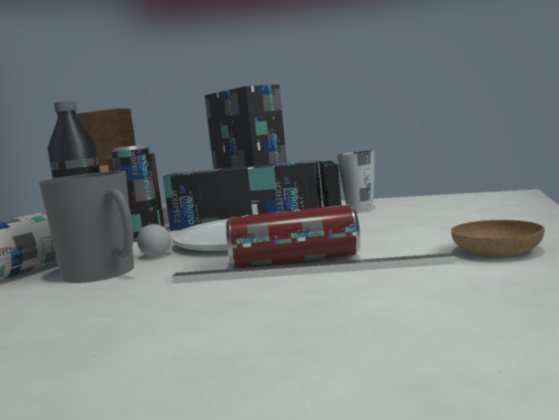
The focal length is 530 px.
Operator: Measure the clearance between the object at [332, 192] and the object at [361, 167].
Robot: 0.7 centimeters
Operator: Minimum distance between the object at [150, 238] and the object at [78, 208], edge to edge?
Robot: 1.5 centimeters
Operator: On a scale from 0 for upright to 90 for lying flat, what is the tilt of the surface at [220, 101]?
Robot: 0 deg
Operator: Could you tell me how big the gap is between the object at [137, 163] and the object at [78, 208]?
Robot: 11.2 centimeters
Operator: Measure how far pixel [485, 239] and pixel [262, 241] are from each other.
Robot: 20.8 centimeters
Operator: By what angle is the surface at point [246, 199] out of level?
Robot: 90 deg
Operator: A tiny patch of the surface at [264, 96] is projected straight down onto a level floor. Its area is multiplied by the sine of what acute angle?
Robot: 0 deg
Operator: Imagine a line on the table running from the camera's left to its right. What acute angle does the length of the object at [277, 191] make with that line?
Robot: 10 deg
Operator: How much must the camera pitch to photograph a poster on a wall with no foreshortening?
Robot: 9 deg
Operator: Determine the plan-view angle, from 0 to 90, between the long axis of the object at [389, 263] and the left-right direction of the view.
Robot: 6 deg
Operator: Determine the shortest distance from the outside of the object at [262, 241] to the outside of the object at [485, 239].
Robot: 8.8 centimeters
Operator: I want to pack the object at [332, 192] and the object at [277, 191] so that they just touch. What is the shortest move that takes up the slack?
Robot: 0.6 centimeters
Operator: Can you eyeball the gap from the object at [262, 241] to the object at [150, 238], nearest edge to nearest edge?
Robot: 10.0 centimeters
